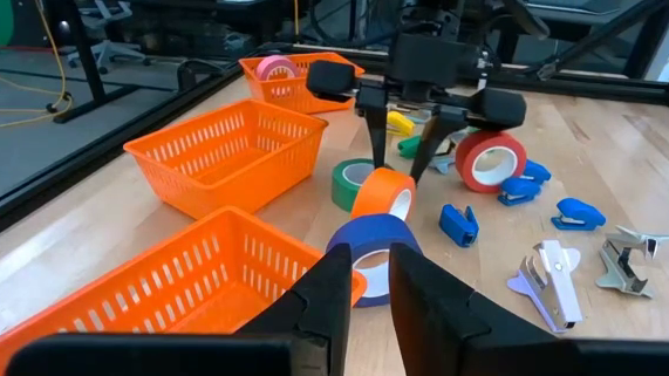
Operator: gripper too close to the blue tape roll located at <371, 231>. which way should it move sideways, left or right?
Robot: left
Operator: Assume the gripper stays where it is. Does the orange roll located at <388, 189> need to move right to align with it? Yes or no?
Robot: No.
